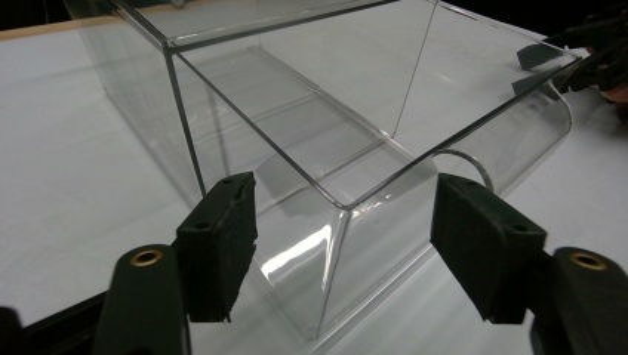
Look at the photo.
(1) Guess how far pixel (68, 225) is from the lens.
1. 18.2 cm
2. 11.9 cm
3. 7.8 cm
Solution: 1
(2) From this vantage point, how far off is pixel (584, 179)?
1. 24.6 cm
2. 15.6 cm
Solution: 1
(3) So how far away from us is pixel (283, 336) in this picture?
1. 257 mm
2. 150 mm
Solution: 2
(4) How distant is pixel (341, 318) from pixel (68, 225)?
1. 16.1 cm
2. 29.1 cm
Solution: 1
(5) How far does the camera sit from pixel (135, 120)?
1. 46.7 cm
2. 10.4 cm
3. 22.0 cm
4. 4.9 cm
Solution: 3
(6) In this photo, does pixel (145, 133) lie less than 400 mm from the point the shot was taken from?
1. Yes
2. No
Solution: 1
